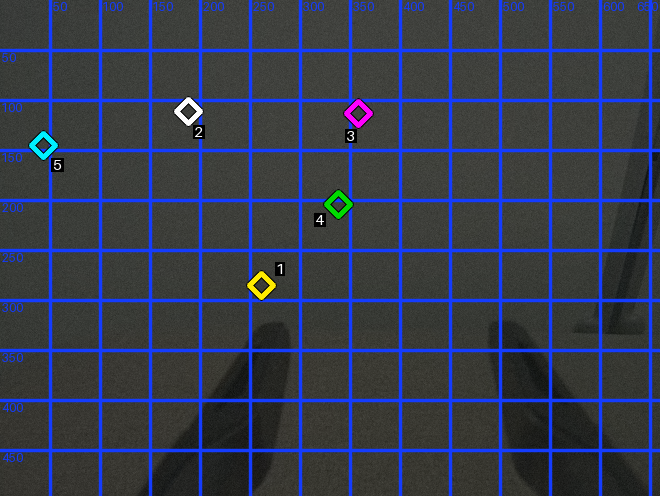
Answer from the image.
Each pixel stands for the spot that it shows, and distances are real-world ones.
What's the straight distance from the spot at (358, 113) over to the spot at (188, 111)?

The vector from the spot at (358, 113) to the spot at (188, 111) has a length of 8.4 in.

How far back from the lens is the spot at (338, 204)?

The spot at (338, 204) appears at a camera distance of 27.7 in.

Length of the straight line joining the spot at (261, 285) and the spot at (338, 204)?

The straight-line distance between the spot at (261, 285) and the spot at (338, 204) is 6.6 in.

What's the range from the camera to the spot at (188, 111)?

The spot at (188, 111) lies at roughly 26.9 in from the camera.

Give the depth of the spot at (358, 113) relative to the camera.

In this image, the depth of the spot at (358, 113) is roughly 26.0 in.

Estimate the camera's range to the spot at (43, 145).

The estimated depth of the spot at (43, 145) from the camera is 28.3 in.

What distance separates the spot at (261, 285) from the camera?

From the lens, the spot at (261, 285) is about 29.8 in away.

